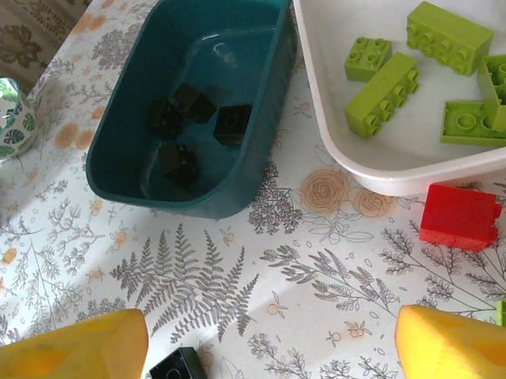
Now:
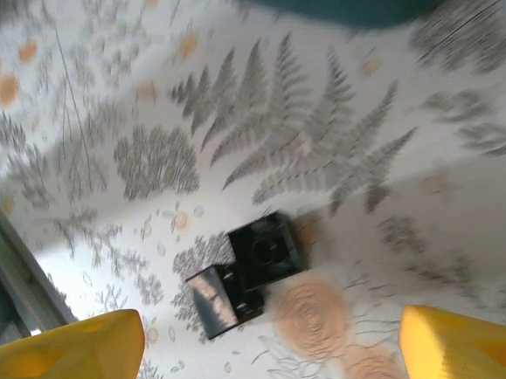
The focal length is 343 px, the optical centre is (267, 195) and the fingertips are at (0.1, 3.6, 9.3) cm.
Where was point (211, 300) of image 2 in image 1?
out of view
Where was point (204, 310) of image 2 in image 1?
out of view
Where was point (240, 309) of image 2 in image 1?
out of view
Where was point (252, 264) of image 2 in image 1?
out of view
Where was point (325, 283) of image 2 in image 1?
out of view
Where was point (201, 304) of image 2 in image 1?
out of view
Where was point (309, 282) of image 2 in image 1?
out of view
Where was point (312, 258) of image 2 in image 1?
[211, 375]
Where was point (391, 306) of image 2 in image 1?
out of view
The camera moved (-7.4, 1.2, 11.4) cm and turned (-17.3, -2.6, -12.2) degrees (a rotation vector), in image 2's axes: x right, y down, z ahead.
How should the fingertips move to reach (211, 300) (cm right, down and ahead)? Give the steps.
Match in image 1: out of view, so can't triangulate
Depth ≈ 16.3 cm
Right of the camera = (x − centre x) × depth ÷ focal length = (211 − 267) × 16.3 ÷ 343 = -2.7 cm
Down from the camera = (y − centre y) × depth ÷ focal length = (300 − 195) × 16.3 ÷ 343 = 5.0 cm
From the fingertips = (right, down, depth) − fingertips = (-2.7, 5.0, 16.3) − (0.1, 3.6, 9.3) = (-2.8, 1.4, 7.0) cm
Is that point where the fingertips would close? no
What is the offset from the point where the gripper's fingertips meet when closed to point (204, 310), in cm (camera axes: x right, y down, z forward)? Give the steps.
Match in image 1: out of view, so can't triangulate
Depth ≈ 16.4 cm
Right of the camera = (x − centre x) × depth ÷ focal length = (204 − 267) × 16.4 ÷ 343 = -3.0 cm
Down from the camera = (y − centre y) × depth ÷ focal length = (310 − 195) × 16.4 ÷ 343 = 5.5 cm
From the fingertips = (right, down, depth) − fingertips = (-3.0, 5.5, 16.4) − (0.1, 3.6, 9.3) = (-3.1, 1.9, 7.1) cm
Is that point where the fingertips would close? no
